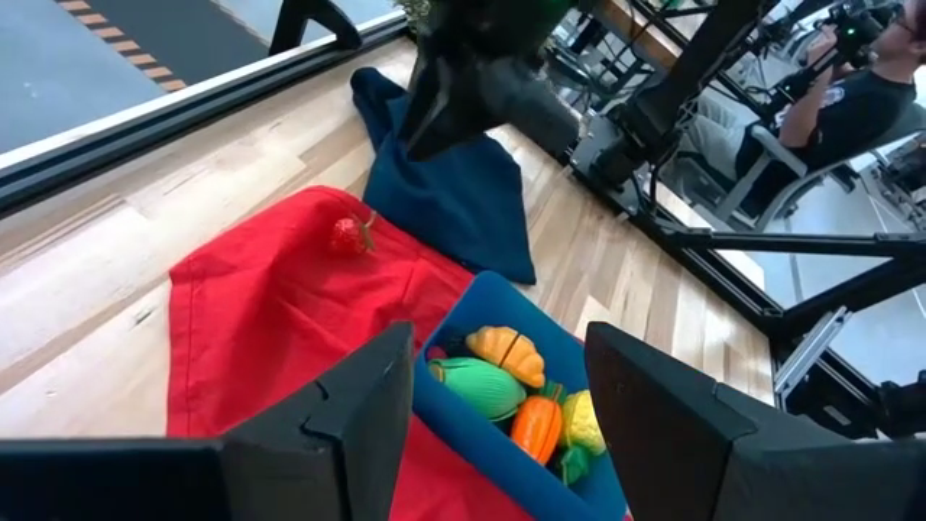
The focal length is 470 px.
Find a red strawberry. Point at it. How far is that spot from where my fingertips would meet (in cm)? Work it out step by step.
Where the fingertips would meet: at (509, 346), depth ≈ 11.0 cm
Red strawberry: at (352, 240), depth ≈ 40.6 cm
Forward = object depth - fingertip depth = 40.6 - 11.0 = 29.6 cm
Right of the fingertips ≈ -10.9 cm
Down from the fingertips ≈ -4.0 cm
Distance = √(forward² + right² + down²) = √(29.6² + (-10.9)² + (-4.0)²) = 31.8 cm
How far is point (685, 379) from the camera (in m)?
0.075
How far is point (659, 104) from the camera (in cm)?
61.3
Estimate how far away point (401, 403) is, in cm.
8.9
